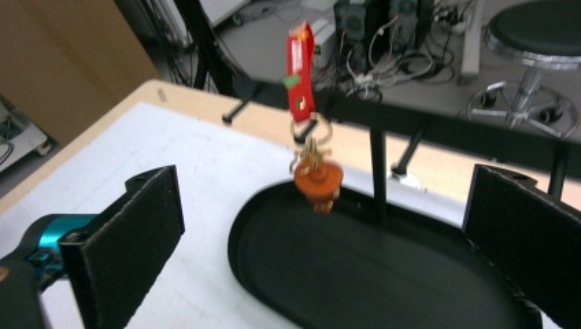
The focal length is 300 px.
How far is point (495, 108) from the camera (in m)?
1.19
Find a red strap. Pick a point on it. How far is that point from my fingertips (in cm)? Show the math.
Where the fingertips would meet: at (313, 181), depth ≈ 11.2 cm
Red strap: at (302, 39), depth ≈ 22.7 cm
Ahead = object depth − fingertip depth = 22.7 − 11.2 = 11.5 cm
Right of the fingertips ≈ 0.0 cm
Down from the fingertips ≈ -10.2 cm
Total distance = √(ahead² + right² + down²) = √(11.5² + 0.0² + (-10.2)²) = 15.4 cm
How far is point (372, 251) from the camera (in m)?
0.32
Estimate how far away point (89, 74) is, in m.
1.68
